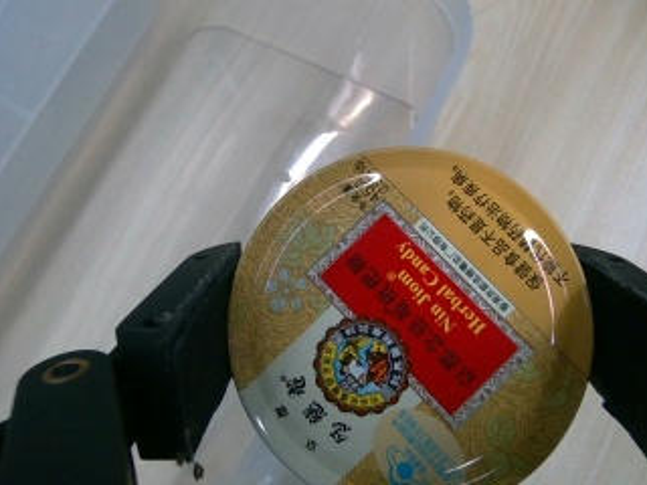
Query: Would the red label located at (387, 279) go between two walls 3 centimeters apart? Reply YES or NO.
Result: YES.
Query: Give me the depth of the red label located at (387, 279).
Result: 80 millimeters or so.
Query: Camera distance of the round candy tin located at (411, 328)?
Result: The camera is 80 millimeters from the round candy tin located at (411, 328).
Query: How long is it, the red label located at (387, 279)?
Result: It's 35 millimeters long.
